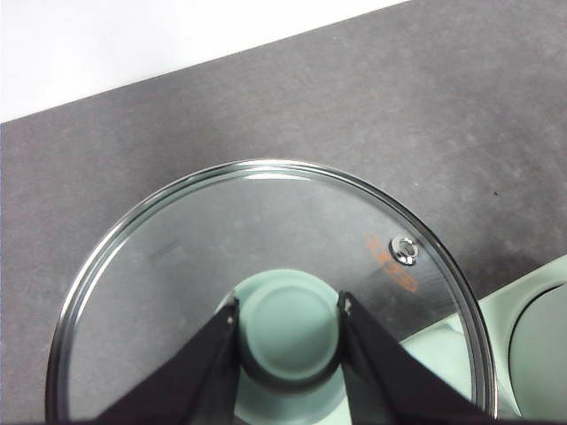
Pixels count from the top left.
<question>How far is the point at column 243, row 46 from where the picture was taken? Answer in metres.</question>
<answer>about 0.494m</answer>
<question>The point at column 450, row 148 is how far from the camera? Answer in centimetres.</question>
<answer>about 45.4cm</answer>
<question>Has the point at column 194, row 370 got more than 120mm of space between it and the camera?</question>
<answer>no</answer>
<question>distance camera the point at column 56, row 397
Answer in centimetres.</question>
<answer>about 13.1cm</answer>
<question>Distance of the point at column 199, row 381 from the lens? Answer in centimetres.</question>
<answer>about 7.8cm</answer>
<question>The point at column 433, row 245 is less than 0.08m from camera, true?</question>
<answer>no</answer>
